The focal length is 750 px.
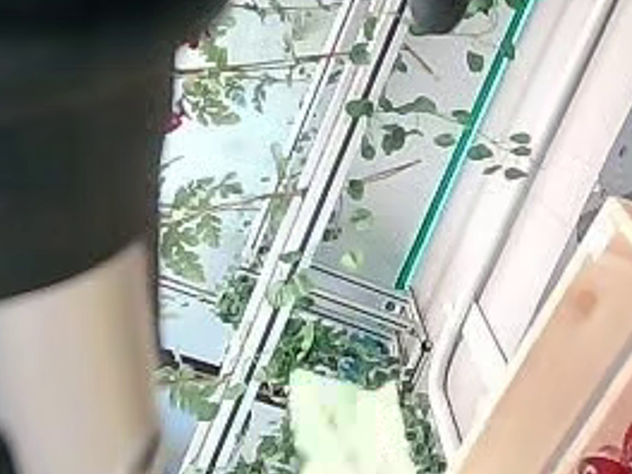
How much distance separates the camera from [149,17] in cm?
5.6

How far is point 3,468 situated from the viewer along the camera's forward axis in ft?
0.236

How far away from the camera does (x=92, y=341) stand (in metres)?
0.068

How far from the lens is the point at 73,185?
2.36 inches

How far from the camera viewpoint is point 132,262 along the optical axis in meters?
0.068

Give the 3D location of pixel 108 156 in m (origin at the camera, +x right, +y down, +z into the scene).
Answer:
(-0.017, -0.007, 0.061)

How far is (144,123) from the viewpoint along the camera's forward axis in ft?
0.202

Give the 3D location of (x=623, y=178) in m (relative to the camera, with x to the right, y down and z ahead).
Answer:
(0.336, -0.065, 0.813)

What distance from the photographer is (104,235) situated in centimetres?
6.4

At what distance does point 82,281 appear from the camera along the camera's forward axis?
0.065 metres

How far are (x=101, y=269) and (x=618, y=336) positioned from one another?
1.538 ft

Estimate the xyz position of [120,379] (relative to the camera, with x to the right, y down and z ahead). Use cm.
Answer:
(-1.8, 1.3, 7.3)

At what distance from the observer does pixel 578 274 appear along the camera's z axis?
46.1cm
